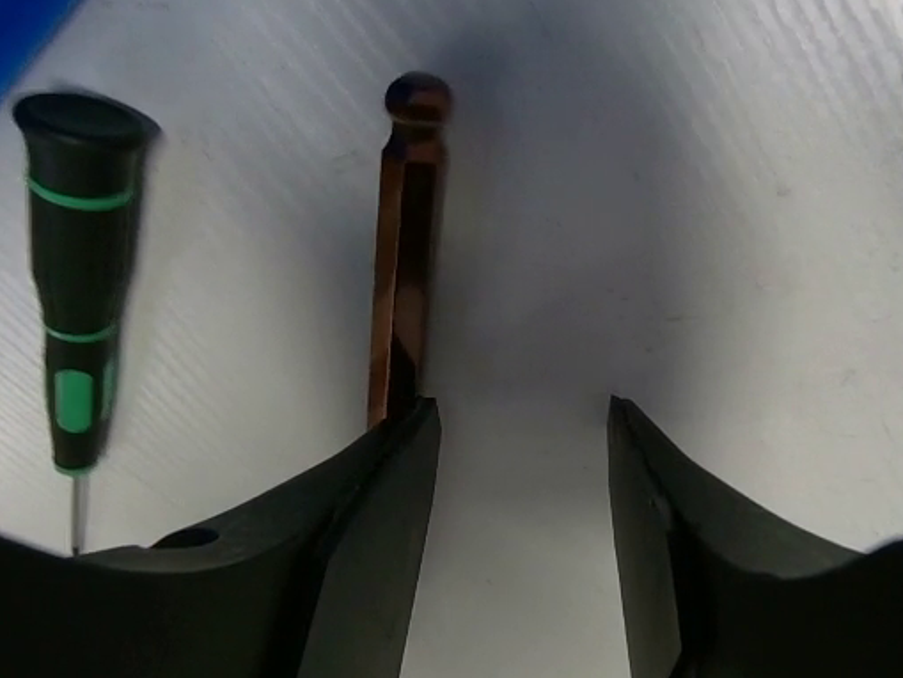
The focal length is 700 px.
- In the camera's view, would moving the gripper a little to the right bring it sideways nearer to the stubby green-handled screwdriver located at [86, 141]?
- No.
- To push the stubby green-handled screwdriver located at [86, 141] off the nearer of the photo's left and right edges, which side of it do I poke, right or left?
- Right.
